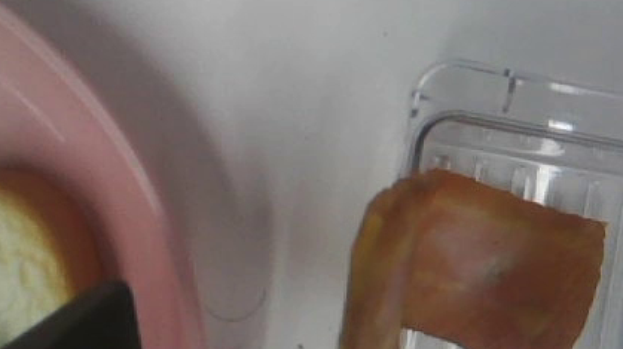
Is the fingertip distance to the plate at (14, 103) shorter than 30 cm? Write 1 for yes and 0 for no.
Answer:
1
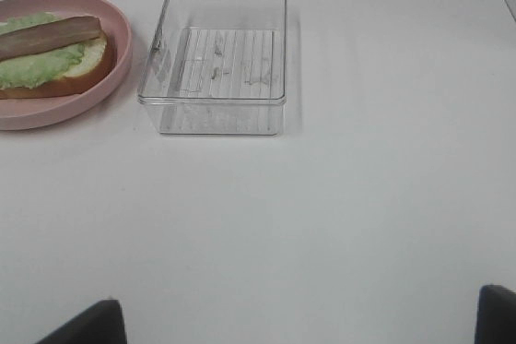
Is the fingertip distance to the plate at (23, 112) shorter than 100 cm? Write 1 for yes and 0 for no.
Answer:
1
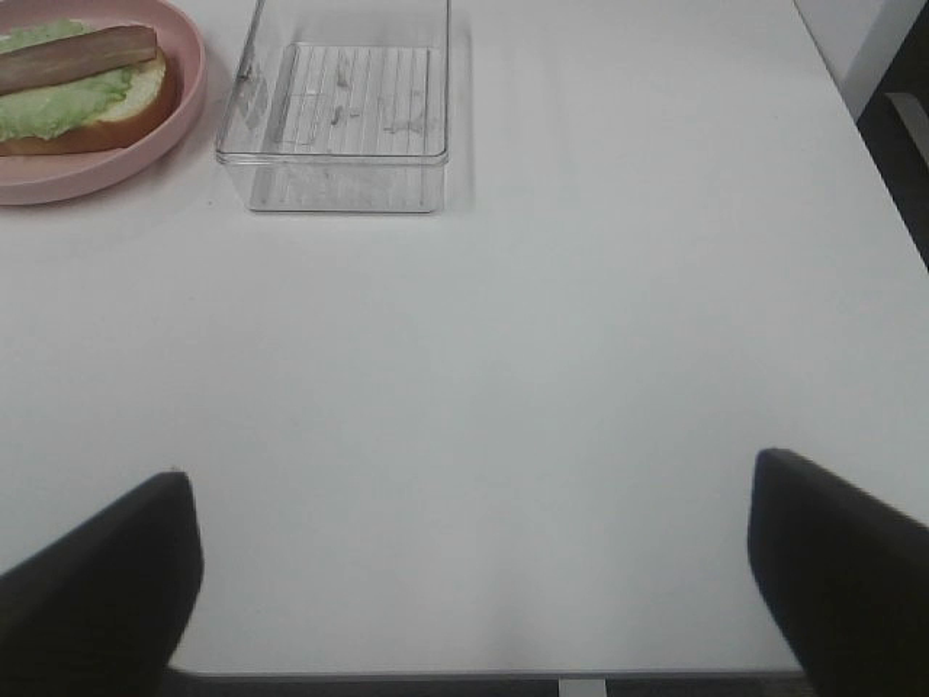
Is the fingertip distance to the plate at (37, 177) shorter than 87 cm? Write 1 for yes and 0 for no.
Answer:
1
